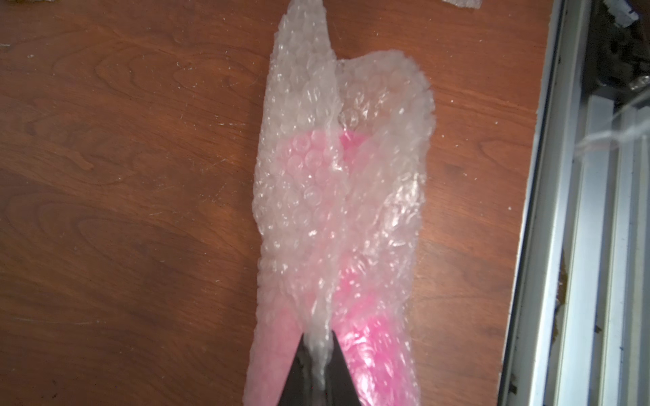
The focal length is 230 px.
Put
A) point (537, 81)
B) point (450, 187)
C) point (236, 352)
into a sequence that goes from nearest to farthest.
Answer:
point (236, 352)
point (450, 187)
point (537, 81)

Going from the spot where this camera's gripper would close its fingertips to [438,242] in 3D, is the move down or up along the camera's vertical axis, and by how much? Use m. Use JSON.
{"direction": "up", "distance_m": 0.025}

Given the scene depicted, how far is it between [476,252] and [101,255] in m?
0.292

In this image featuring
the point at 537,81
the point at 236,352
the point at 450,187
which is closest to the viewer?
the point at 236,352

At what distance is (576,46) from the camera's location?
0.222 metres

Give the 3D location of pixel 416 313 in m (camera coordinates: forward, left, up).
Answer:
(0.169, -0.071, -0.073)

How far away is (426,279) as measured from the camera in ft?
0.572

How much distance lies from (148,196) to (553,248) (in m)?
0.330

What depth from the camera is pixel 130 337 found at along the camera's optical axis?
16.3cm

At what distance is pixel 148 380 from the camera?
6.21 inches

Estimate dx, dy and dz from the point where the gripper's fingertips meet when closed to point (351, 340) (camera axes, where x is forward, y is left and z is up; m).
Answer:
(0.010, -0.014, -0.007)

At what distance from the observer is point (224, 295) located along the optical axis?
169mm

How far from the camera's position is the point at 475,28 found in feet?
0.728

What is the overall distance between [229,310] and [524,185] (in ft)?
0.837

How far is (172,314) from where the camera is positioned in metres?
0.166

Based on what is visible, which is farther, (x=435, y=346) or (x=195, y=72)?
(x=195, y=72)

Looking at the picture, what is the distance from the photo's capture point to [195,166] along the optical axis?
0.189m

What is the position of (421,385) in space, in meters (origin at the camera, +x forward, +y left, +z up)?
(0.160, -0.071, -0.117)

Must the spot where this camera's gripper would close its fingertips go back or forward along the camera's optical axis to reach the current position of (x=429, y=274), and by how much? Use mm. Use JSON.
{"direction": "forward", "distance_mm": 80}

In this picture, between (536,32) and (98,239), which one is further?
(536,32)

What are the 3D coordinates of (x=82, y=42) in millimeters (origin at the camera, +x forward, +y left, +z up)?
(215, 226, 148)

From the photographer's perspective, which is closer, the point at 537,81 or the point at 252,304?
the point at 252,304

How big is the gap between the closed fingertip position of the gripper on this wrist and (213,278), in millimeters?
112

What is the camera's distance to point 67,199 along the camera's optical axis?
18.3cm

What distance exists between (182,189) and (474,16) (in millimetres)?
314

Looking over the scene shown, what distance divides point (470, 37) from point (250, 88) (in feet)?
0.708

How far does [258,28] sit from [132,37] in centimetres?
11.9
